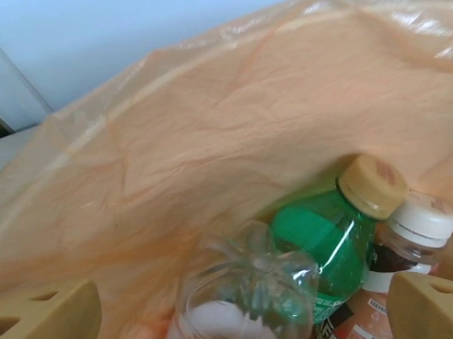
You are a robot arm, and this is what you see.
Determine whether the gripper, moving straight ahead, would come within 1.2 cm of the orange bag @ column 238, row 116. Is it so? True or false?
False
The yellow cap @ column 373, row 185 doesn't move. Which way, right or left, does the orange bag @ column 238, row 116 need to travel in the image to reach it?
Right
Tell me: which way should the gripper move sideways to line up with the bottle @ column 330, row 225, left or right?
Right
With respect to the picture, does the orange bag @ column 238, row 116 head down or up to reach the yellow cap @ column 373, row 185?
Down
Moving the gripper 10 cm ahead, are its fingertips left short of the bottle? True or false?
False
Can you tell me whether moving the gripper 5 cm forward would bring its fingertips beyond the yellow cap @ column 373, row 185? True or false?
False
